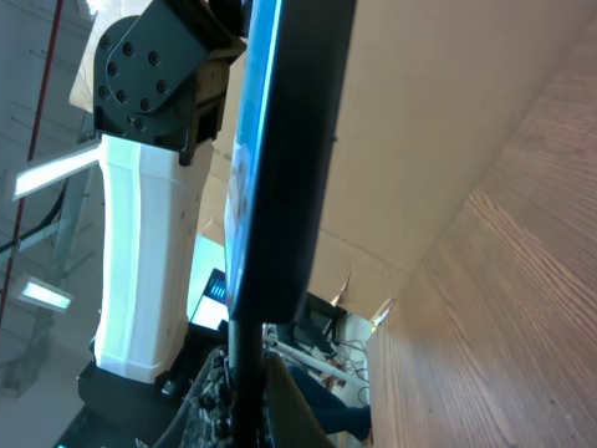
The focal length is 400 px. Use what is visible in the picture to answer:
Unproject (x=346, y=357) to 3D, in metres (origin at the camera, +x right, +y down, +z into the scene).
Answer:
(0.342, 0.978, 3.002)

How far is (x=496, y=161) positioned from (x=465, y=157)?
55 mm

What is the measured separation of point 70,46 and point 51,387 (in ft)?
11.07

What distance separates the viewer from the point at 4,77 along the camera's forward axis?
286.9 cm

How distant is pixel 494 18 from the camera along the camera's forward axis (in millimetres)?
733

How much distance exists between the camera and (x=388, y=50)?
2.455ft

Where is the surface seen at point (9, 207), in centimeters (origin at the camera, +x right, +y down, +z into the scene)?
(-259.8, -15.0, 335.8)

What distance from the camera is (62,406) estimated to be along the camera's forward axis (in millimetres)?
3915

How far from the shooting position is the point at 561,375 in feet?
1.42

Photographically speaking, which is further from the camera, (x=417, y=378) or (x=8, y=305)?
(x=8, y=305)

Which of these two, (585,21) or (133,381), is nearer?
(133,381)

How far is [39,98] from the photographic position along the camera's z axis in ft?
10.59

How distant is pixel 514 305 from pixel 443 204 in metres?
0.32

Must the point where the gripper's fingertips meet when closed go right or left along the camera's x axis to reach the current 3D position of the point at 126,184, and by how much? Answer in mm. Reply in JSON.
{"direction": "left", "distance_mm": 96}

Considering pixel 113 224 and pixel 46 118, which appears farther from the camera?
pixel 46 118

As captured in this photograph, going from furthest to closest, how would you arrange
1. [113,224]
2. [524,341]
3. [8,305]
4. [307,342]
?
[8,305], [307,342], [524,341], [113,224]

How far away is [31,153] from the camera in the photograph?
11.108ft

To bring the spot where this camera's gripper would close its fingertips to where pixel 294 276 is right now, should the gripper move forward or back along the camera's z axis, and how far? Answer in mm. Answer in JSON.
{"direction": "back", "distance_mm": 38}

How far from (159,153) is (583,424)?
429mm

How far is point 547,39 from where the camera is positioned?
744 mm

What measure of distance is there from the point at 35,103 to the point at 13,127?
28.5cm

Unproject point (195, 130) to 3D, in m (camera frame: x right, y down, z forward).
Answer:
(-0.060, -0.055, 0.231)

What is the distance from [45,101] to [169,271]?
376.0 cm

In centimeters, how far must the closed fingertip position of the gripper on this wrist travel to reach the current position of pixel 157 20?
18.2

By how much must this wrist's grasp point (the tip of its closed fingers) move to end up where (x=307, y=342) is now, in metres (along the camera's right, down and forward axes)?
(0.077, 0.908, 3.135)

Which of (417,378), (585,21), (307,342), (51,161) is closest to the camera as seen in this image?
(417,378)

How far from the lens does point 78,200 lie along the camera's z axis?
3537mm
